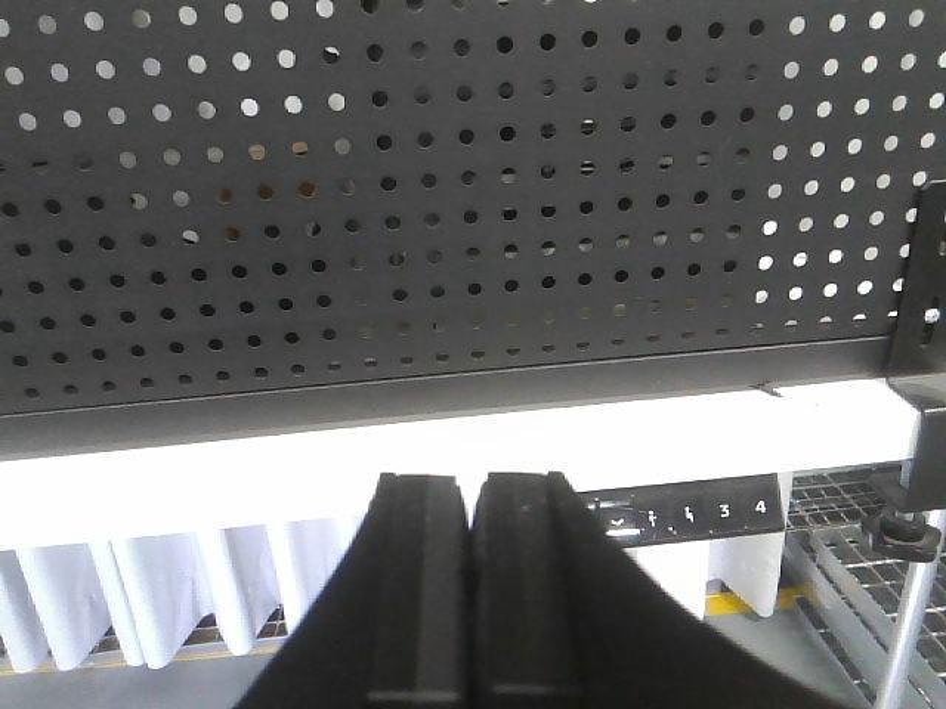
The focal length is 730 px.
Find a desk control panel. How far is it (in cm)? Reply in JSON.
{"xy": [695, 514], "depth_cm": 33.5}
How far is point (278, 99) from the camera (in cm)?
27.9
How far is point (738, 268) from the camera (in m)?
0.323
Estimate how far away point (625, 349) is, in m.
0.338
